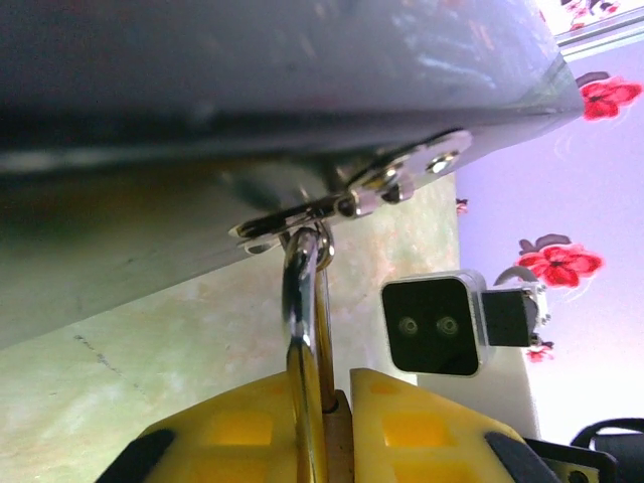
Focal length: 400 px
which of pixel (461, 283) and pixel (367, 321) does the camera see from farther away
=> pixel (367, 321)
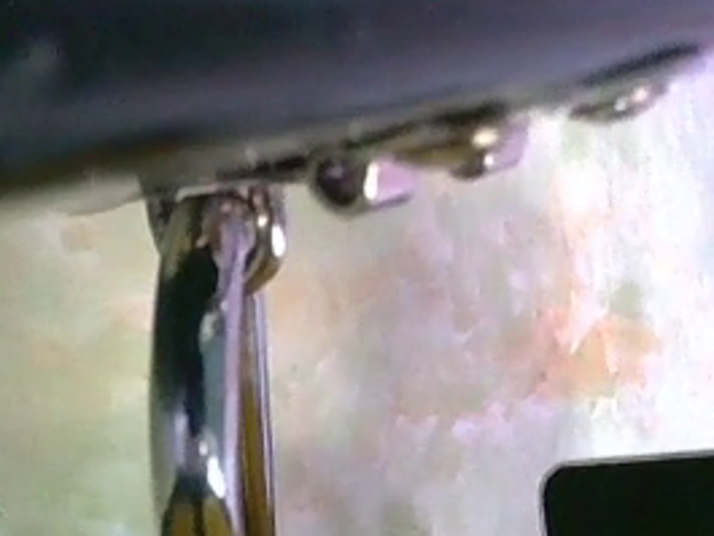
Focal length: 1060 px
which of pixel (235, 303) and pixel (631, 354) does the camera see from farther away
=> pixel (631, 354)
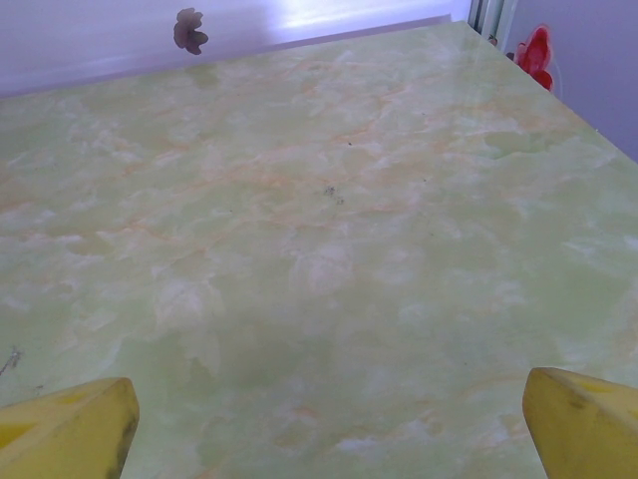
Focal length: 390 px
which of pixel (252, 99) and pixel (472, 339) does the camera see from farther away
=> pixel (252, 99)
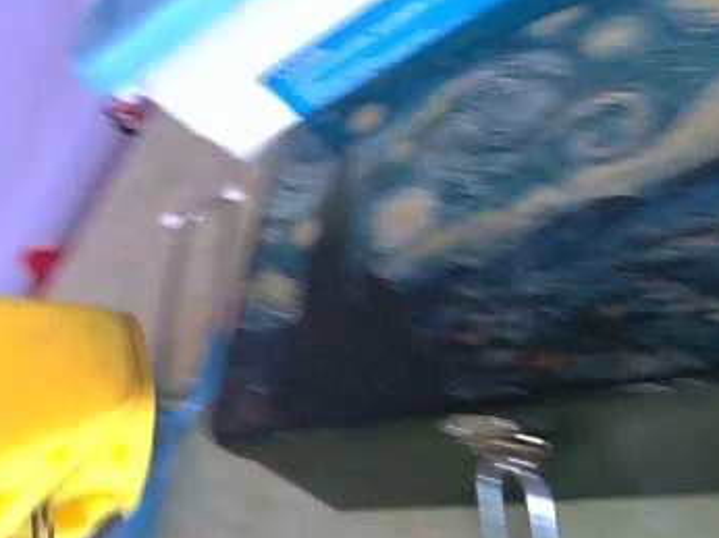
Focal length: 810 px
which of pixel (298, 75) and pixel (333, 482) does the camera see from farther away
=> pixel (298, 75)
